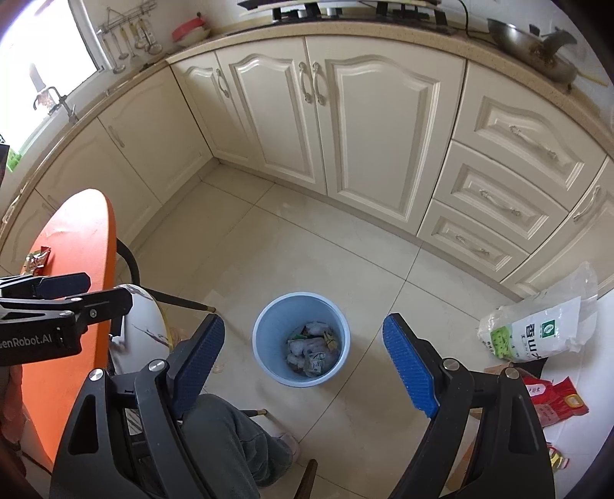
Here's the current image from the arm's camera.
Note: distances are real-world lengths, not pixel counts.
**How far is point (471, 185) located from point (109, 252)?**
About 70.1 centimeters apart.

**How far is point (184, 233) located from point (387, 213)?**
About 89.7 centimeters apart.

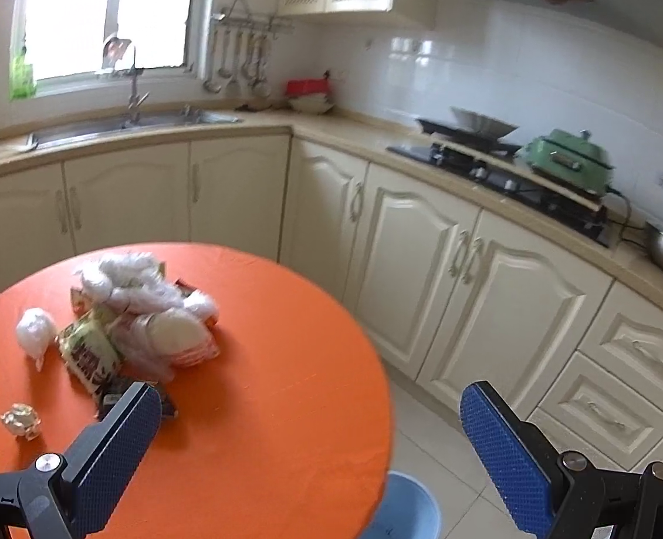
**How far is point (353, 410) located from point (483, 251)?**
About 67.7 centimeters apart.

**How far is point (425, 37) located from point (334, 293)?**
About 114.1 centimeters apart.

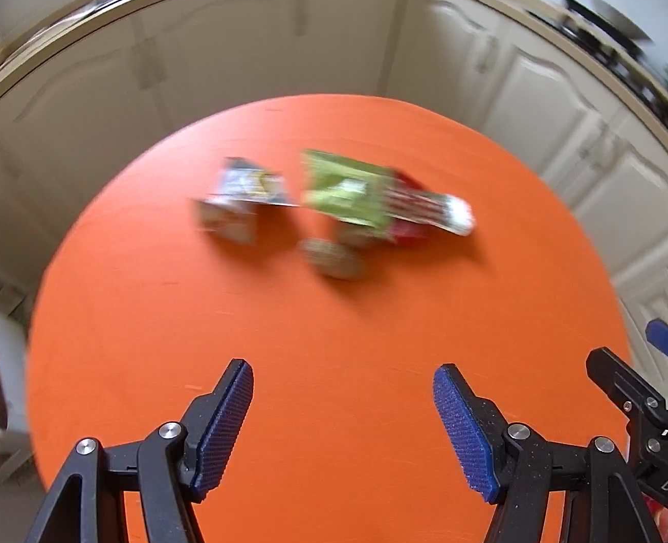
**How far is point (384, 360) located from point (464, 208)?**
About 14.9 centimeters apart.

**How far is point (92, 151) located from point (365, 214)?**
About 80.8 centimeters apart.

